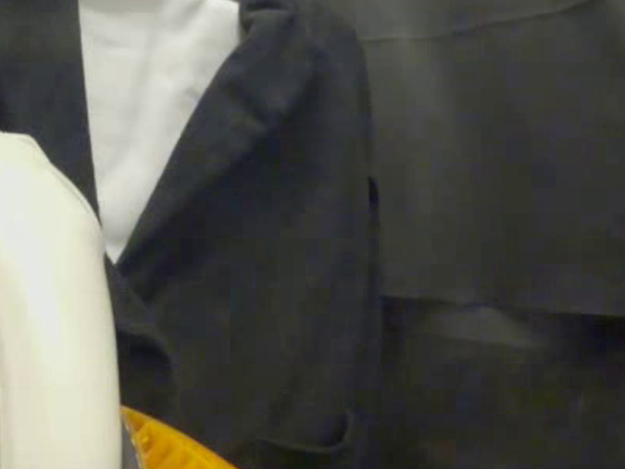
How much more distant from the viewpoint is the spot at pixel 191,317 than the spot at pixel 119,333? 1.6 in
Report the point-to-point distance between the spot at pixel 332,374 and the spot at pixel 119,333. 6.2 in
the depth at the spot at pixel 389,306? 25.4 in
need distance the spot at pixel 267,279 to the spot at pixel 5,438 7.9 in
How much distance separates the camera from the spot at pixel 5,438? 3.4 in
From the camera, how far is the spot at pixel 332,374? 12.5 in
Estimate the camera's range to the spot at pixel 267,279. 11.1 in
